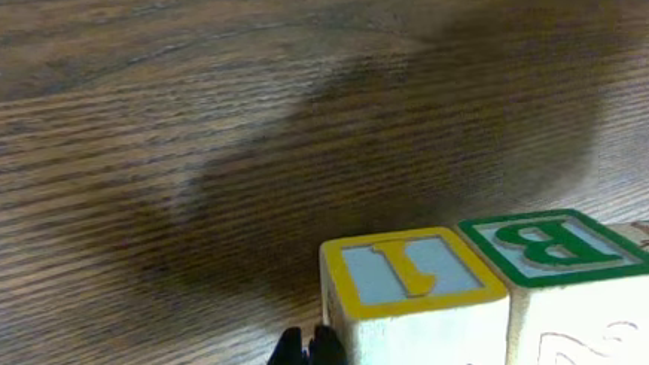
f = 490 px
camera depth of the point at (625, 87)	14.8 cm
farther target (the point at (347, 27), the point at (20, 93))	The point at (347, 27)
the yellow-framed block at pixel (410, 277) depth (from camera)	9.2 cm
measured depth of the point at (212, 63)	8.5 cm
